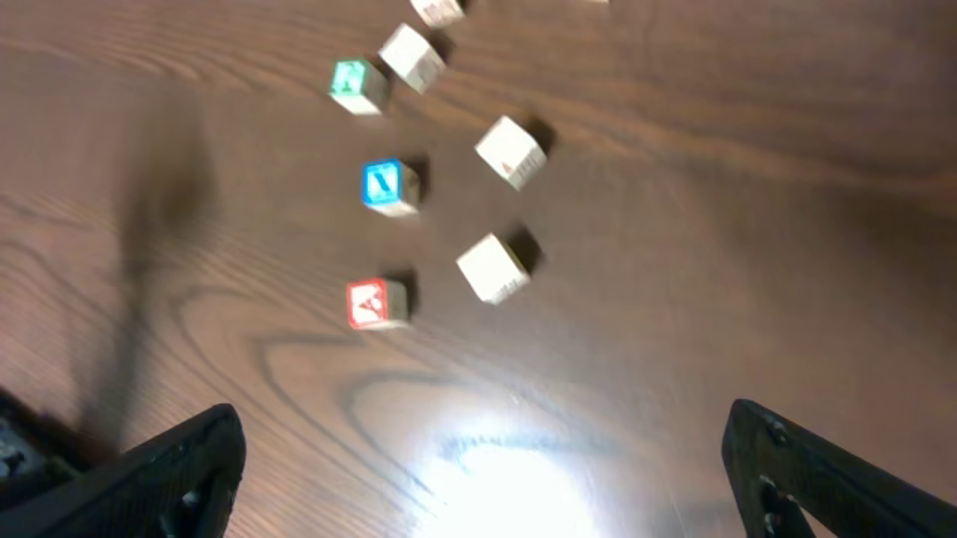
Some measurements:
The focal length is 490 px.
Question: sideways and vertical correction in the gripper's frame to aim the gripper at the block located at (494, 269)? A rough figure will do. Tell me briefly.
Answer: You'd move 1cm right and 6cm down.

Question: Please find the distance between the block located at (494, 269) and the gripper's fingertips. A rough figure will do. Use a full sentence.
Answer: Distance from the claw tips to the block located at (494, 269) is estimated at 21cm.

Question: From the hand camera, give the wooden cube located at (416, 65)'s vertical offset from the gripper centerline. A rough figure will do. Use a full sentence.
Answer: Viewed through the wrist-mounted camera, the wooden cube located at (416, 65) is displaced vertically from the gripper's boresight by 6cm up.

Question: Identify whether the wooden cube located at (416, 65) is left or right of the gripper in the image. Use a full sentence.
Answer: To reach the wooden cube located at (416, 65), the hand has to go left.

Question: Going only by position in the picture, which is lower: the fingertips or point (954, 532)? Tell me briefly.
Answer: In the picture, point (954, 532) appears lower than the fingertips.

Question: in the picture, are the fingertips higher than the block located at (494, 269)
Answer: No.

